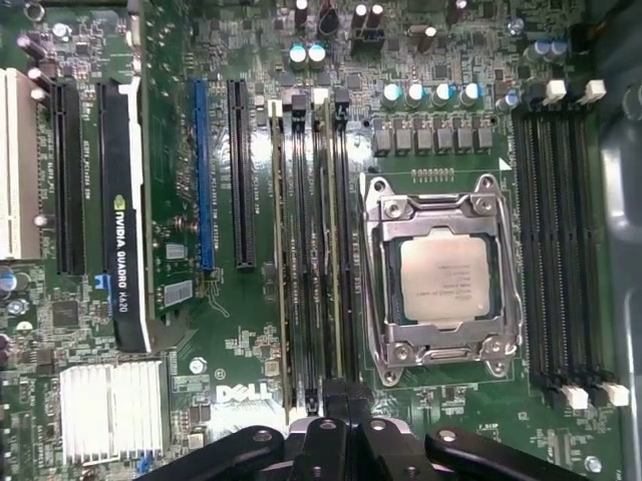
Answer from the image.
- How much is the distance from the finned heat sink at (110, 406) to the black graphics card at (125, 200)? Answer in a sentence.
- They're about 10.7 centimeters apart.
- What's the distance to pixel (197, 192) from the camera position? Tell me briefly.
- Estimated at 17.9 centimeters.
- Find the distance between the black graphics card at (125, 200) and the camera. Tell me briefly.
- 12.4 centimeters.
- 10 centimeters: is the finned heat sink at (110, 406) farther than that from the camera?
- Yes.
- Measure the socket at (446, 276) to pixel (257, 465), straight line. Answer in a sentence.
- I'd say 12.8 centimeters.
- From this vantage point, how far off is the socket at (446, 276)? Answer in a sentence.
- The socket at (446, 276) sits about 19.3 centimeters away.
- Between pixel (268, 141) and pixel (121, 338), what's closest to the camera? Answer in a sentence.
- Pixel (121, 338) is nearer the lens.
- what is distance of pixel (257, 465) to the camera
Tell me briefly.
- Roughly 10.0 centimeters from the viewpoint.
